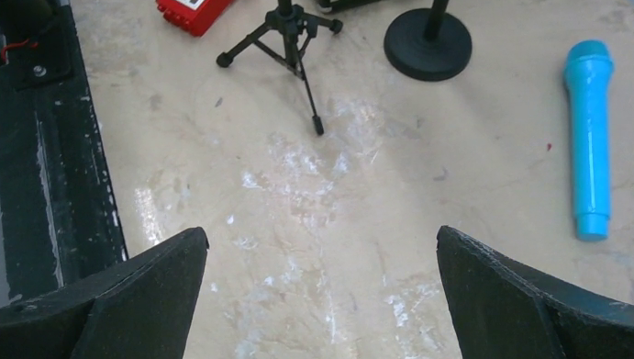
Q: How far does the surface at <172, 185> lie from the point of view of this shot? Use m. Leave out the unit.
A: 0.437
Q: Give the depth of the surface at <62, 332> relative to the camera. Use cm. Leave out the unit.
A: 6.2
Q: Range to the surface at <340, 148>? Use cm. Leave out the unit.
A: 44.9
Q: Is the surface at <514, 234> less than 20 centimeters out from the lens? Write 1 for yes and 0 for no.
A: 0
